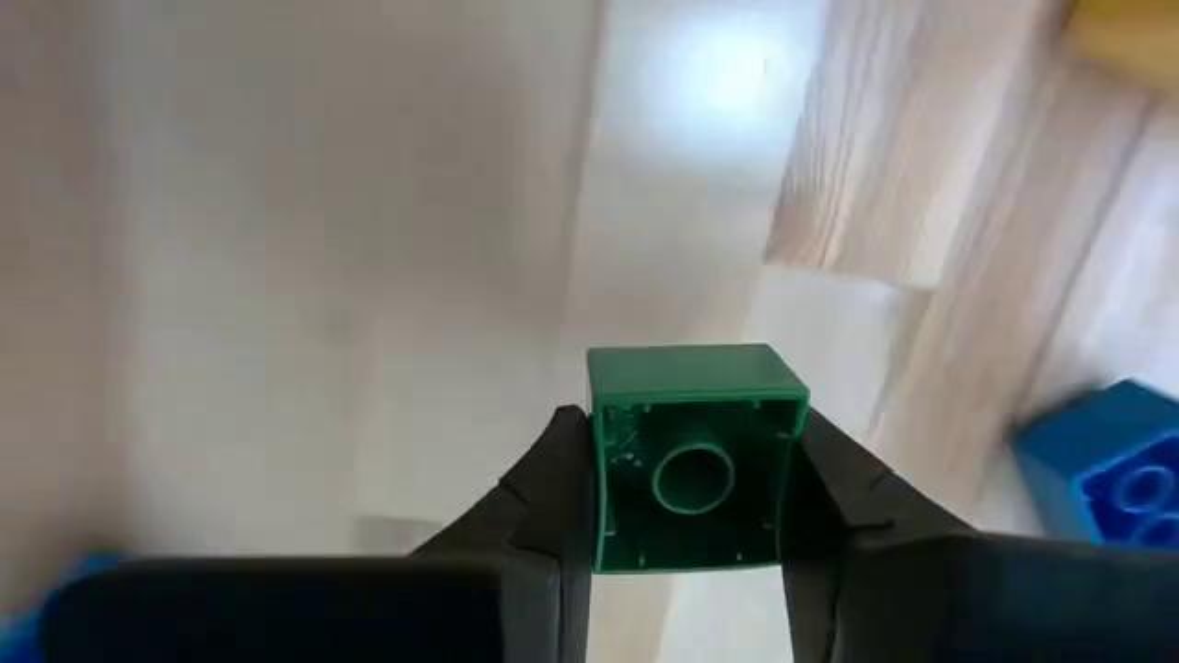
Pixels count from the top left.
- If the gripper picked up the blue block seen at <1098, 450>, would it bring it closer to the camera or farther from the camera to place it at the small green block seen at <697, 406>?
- Closer.
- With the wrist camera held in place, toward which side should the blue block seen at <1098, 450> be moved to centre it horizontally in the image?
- Left.
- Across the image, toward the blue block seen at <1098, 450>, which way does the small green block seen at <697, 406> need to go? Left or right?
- Right.
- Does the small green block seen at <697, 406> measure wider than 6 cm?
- No.
